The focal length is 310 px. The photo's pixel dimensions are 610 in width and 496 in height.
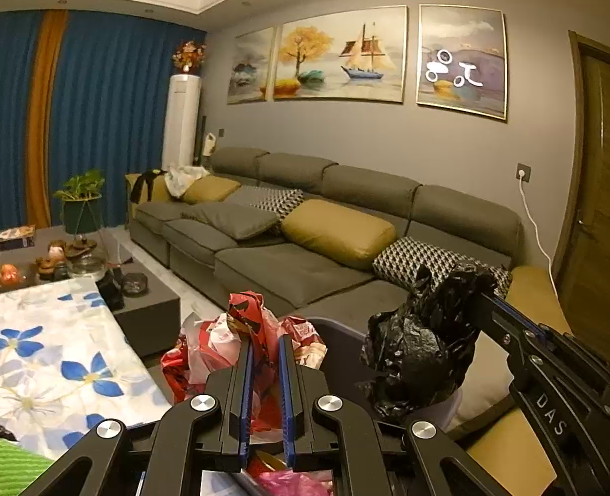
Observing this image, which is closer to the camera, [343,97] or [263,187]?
[343,97]

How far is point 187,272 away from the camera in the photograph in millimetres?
1819

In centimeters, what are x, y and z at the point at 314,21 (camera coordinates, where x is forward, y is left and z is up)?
(207.0, -15.3, 192.5)

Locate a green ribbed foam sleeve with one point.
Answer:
[3,462]

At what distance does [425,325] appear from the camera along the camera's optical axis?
0.175 meters

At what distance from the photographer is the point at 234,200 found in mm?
2153

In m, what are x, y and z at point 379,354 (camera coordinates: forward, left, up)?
(0.187, -0.050, -0.069)

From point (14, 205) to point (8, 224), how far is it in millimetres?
207

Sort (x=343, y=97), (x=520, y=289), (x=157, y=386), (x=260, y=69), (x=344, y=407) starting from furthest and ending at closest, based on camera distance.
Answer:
(x=260, y=69) > (x=343, y=97) > (x=520, y=289) > (x=157, y=386) > (x=344, y=407)

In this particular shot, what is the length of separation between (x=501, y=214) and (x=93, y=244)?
1857 mm

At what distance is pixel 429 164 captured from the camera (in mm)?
1778

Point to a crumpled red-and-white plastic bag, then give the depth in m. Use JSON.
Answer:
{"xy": [243, 322], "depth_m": 0.111}

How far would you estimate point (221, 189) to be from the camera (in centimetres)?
232.9

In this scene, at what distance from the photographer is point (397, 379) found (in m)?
0.168

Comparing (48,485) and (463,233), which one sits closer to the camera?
(48,485)

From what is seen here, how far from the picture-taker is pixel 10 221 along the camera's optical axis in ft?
6.355

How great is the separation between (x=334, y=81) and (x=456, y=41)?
3.271 feet

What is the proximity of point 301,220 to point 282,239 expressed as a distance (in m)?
0.184

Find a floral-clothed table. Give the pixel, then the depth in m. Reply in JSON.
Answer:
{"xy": [20, 347], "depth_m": 0.270}

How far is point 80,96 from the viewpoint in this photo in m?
2.185
